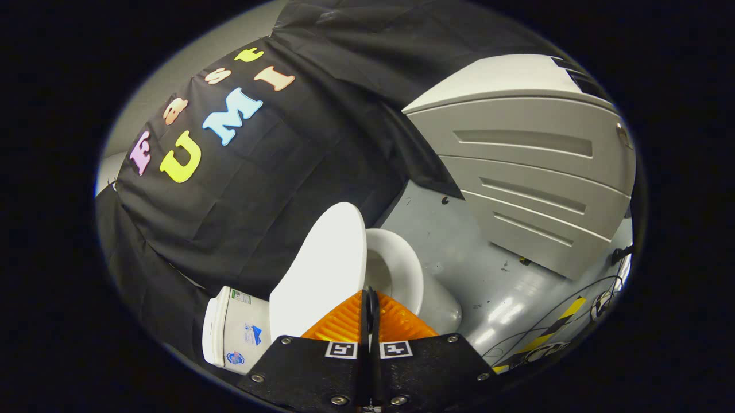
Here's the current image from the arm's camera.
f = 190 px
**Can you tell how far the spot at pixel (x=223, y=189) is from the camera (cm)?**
about 77.3cm

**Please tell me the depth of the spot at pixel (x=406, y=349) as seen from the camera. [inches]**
about 2.4in

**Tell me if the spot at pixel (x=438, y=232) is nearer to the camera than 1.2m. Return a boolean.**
true

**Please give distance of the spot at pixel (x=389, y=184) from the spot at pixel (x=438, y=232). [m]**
about 0.524m

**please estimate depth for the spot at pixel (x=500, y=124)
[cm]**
about 16.4cm

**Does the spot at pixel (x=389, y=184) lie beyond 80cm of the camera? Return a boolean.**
true

